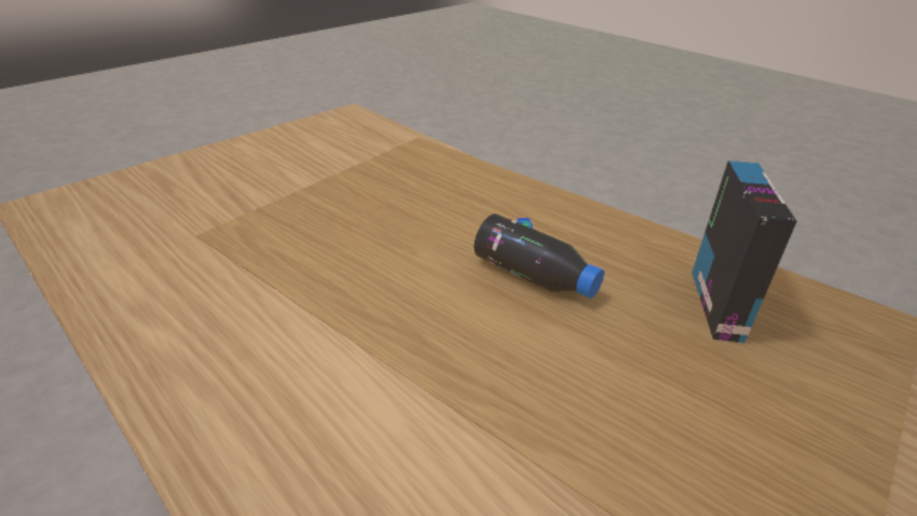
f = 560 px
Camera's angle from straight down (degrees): 55°
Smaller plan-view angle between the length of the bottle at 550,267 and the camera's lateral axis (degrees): 39°
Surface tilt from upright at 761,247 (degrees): 0°
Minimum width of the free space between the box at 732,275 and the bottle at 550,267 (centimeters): 9.8 cm
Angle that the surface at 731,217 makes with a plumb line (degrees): 0°
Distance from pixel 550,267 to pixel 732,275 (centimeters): 15.5 cm
